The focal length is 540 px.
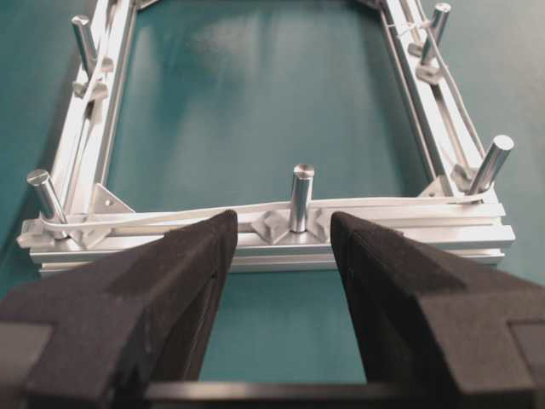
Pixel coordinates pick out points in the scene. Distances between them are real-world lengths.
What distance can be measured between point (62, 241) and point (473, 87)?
369mm

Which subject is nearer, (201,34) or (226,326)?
(226,326)

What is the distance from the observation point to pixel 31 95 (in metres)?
0.47

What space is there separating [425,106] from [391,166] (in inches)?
2.22

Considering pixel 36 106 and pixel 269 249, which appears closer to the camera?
pixel 269 249

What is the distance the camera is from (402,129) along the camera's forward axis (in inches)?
17.69

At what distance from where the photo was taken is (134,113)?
454mm

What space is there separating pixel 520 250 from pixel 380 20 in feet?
0.94

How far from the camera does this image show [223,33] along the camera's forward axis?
530mm

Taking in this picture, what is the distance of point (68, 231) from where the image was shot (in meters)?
0.33

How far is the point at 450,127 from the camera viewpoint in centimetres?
41.6

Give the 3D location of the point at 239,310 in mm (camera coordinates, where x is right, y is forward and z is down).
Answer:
(-15, 341, 69)

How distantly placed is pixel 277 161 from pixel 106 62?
162 mm

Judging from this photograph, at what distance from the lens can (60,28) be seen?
53.2 centimetres

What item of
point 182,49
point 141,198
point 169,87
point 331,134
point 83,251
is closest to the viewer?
point 83,251

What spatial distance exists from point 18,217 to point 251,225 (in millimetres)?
169

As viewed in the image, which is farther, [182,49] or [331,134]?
[182,49]

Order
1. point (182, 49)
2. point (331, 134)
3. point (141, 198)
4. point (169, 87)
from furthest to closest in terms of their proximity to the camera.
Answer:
point (182, 49) > point (169, 87) > point (331, 134) > point (141, 198)

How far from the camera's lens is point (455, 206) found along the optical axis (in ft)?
1.17

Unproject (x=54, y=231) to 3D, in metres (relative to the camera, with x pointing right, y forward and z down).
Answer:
(-0.128, 0.332, 0.018)

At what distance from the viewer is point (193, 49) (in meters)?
0.51

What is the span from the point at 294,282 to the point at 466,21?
361 millimetres

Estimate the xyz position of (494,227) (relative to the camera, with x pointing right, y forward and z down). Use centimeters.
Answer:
(14.9, 34.9, 1.7)
